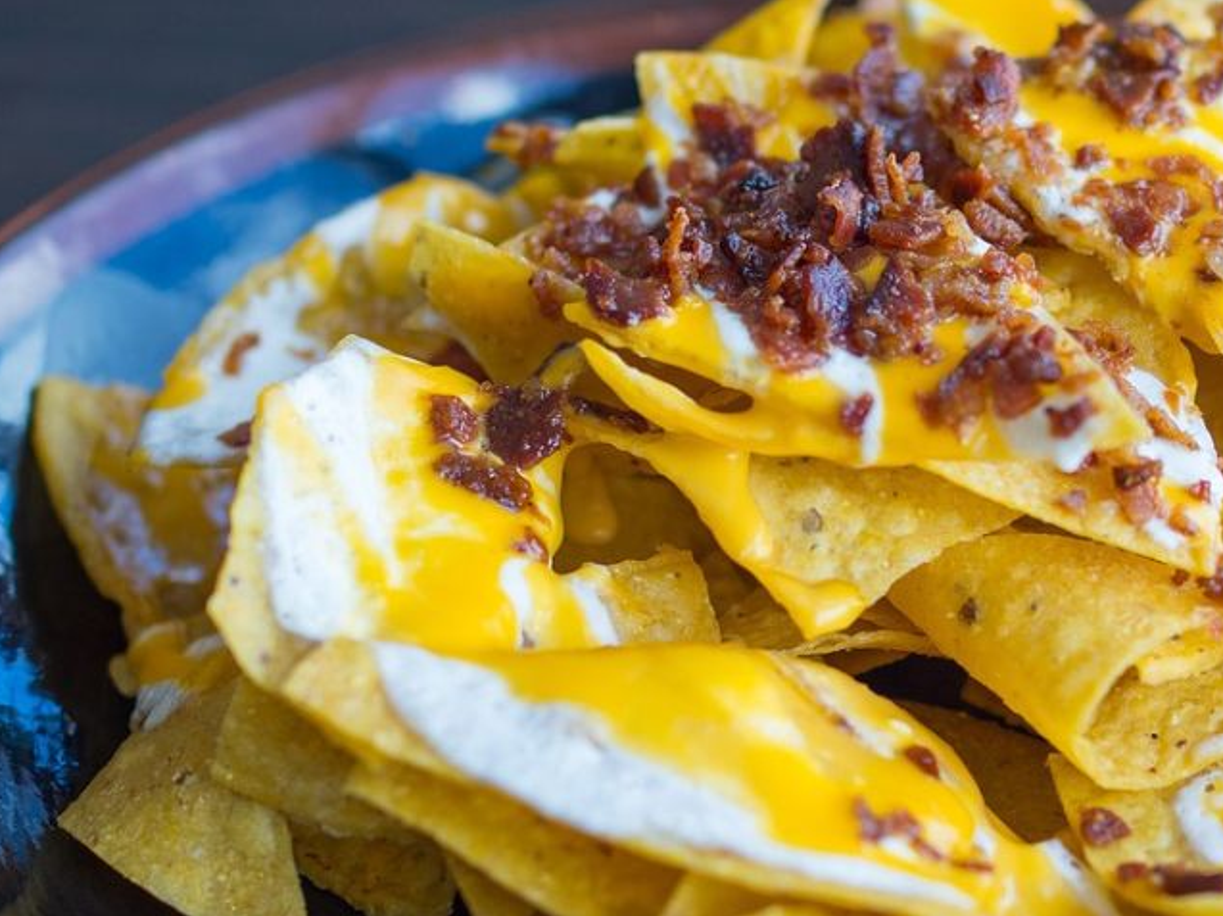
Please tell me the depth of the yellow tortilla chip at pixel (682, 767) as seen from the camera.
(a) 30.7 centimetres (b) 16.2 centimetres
(a) 30.7 centimetres
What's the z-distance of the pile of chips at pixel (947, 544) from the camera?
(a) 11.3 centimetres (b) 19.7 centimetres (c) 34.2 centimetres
(c) 34.2 centimetres
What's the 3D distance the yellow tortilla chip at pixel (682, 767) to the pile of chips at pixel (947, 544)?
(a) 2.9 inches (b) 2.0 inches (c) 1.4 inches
(b) 2.0 inches
